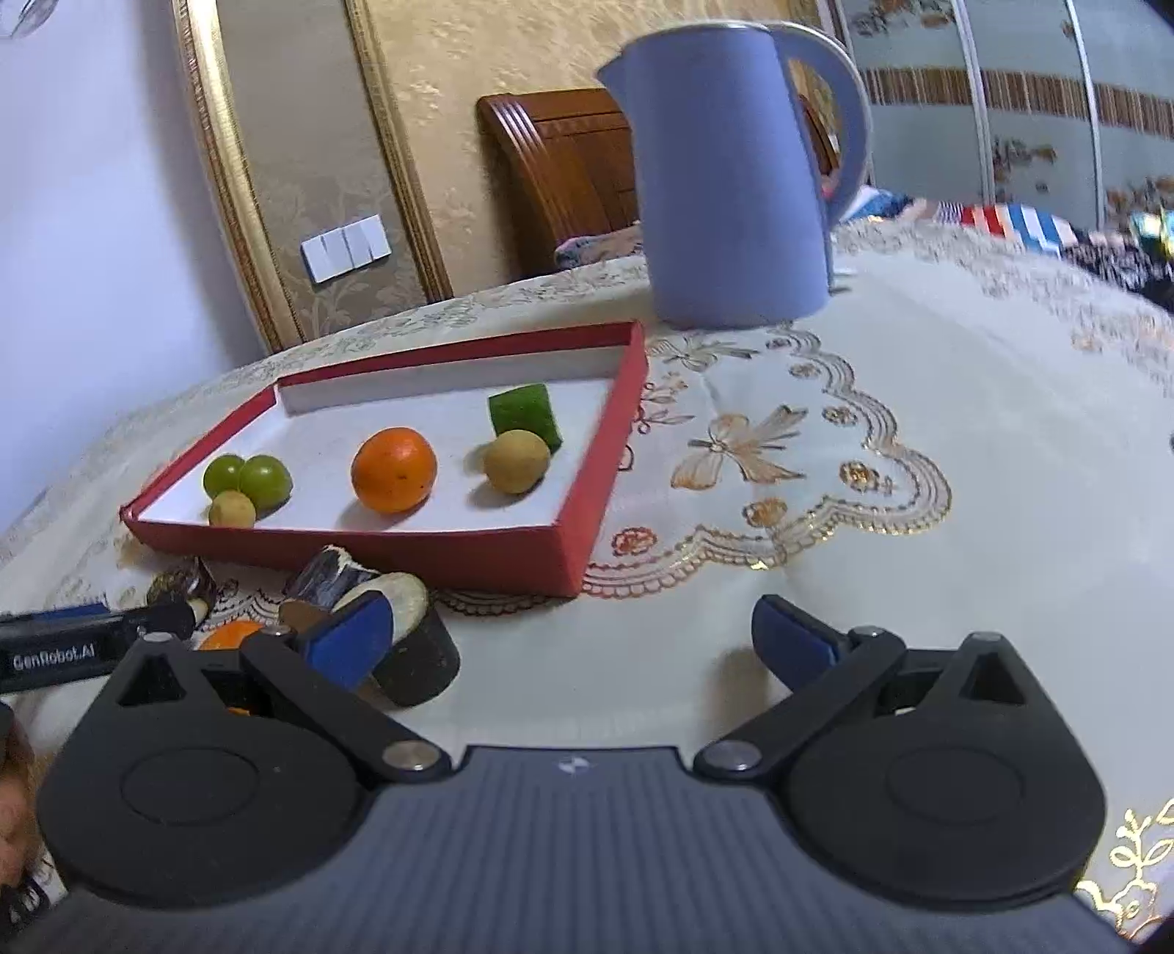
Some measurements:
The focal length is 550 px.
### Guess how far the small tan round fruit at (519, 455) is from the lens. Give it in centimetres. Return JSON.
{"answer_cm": 24.2}

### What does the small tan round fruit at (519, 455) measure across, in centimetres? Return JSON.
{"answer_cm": 3.0}

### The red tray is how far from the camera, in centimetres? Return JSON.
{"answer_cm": 18.1}

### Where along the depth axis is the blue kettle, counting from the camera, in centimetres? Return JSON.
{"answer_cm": 34.1}

